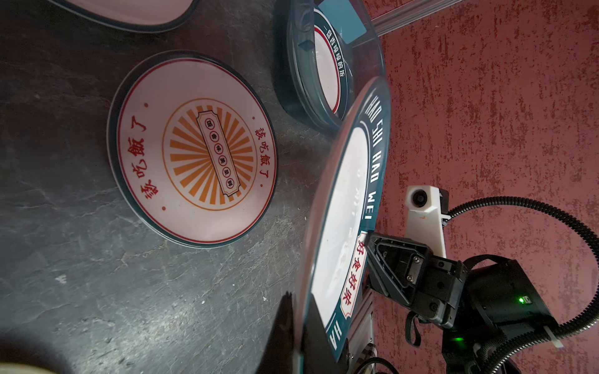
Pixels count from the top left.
Prompt: What's the camera depth reading for the orange-sunburst plate at pixel x=194, y=152 (centimeters)? Just the number.
Response: 21.0

Prompt: How far off is pixel x=52, y=100 from the orange-sunburst plate at pixel x=194, y=152 (centimeters)? Just the number.
Response: 9.5

Prompt: quick check: pixel x=137, y=213 or pixel x=398, y=347 closer to cam?
Response: pixel x=137, y=213

